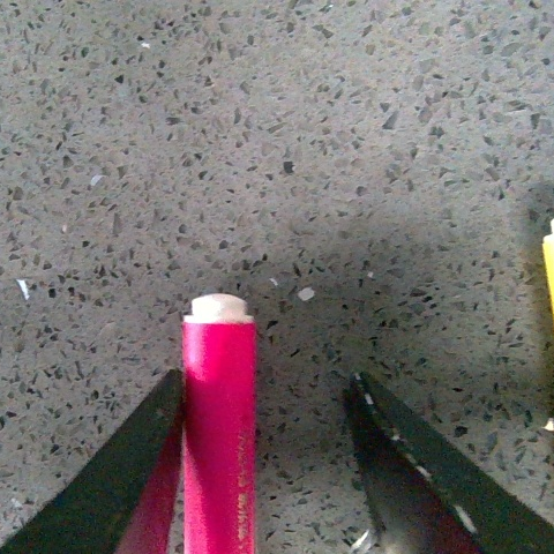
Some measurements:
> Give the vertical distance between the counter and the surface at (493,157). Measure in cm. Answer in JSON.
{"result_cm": 0.0}
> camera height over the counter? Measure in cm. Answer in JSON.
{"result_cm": 10.6}
